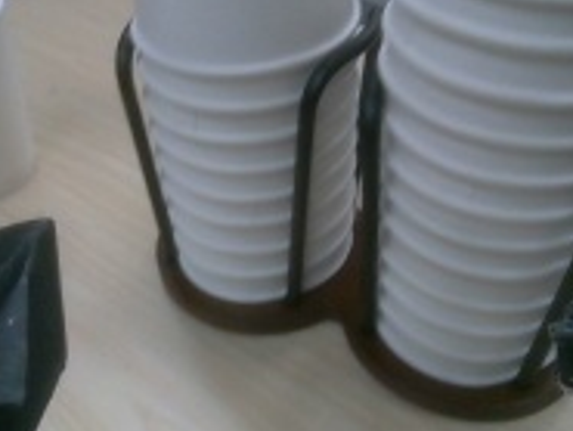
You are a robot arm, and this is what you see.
**how far apart the surface at <240, 41> and the surface at <416, 386>
(A) 152 mm
(B) 73 mm
(C) 35 mm**
(A) 152 mm

**how far away is the surface at <215, 231> from the camera in this shot
(A) 163 mm
(B) 54 mm
(C) 94 mm
(D) 283 mm**
(D) 283 mm

**Could you estimate how far the surface at <218, 48> is from the camera?
(A) 147 mm
(B) 224 mm**
(B) 224 mm

**From this vantage point, how far off is the surface at <416, 386>?
(A) 593 mm
(B) 274 mm
(C) 127 mm
(D) 1283 mm**
(B) 274 mm

